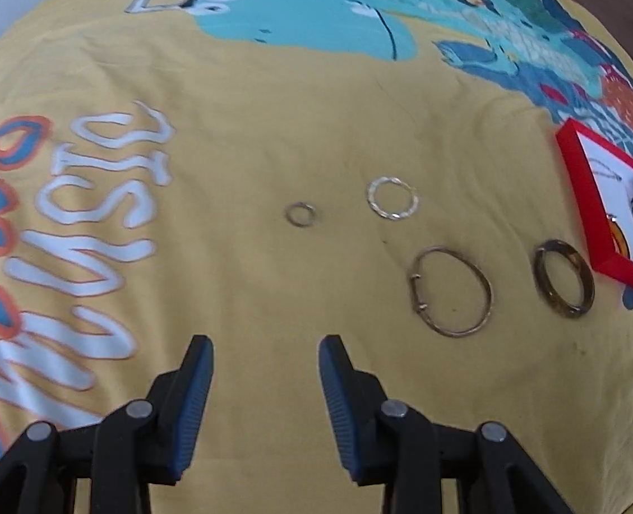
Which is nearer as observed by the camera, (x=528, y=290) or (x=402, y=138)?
(x=528, y=290)

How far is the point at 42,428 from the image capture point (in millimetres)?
56

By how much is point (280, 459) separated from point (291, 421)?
0.02 metres

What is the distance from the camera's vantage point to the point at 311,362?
192 mm

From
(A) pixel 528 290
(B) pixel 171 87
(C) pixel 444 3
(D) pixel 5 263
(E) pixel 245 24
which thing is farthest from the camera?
(C) pixel 444 3

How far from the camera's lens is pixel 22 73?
30.4cm

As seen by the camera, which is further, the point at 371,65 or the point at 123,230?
the point at 371,65

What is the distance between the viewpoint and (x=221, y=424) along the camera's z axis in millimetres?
164

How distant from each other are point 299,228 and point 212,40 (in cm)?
29.9

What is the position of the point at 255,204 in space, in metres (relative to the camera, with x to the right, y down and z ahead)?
(-0.043, -0.038, 0.244)

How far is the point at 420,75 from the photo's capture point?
1.205ft

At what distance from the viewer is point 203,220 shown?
22.9 cm

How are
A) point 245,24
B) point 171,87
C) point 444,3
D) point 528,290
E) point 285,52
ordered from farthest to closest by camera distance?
point 444,3 → point 245,24 → point 285,52 → point 171,87 → point 528,290

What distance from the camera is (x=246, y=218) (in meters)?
0.24

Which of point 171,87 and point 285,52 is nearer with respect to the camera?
point 171,87

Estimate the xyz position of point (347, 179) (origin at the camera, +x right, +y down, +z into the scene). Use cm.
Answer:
(2.6, -6.2, 27.0)

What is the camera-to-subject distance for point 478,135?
0.33m

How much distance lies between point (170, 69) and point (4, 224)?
23.9cm

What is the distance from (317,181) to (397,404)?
0.679ft

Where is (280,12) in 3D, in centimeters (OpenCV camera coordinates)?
(-4.0, -36.5, 41.9)

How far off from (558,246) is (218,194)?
31.0 cm

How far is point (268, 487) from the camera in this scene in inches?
5.95

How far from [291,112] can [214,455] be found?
28.0 cm
